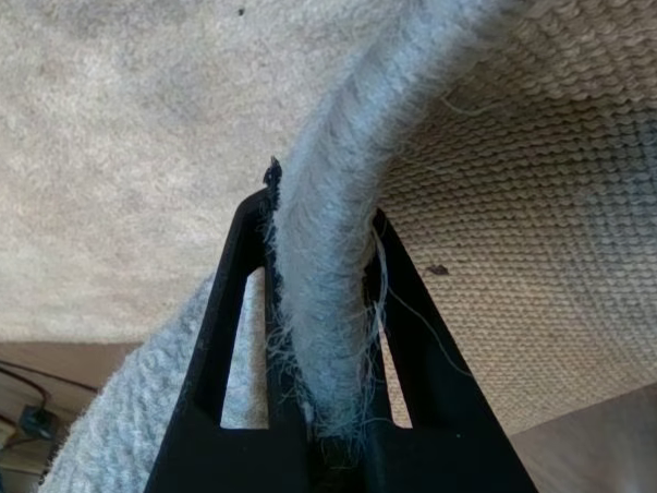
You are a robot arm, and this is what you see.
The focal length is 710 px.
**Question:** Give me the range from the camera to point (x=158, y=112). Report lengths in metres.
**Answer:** around 0.314 m

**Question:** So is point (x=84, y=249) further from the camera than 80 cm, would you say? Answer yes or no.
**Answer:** no

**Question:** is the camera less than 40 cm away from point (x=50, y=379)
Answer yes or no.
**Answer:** no

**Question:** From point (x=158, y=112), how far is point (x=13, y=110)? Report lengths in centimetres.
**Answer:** around 8.1 cm

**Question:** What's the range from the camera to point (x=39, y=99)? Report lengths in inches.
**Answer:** around 12.6 in

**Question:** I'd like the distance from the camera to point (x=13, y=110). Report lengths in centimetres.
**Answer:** around 33.3 cm

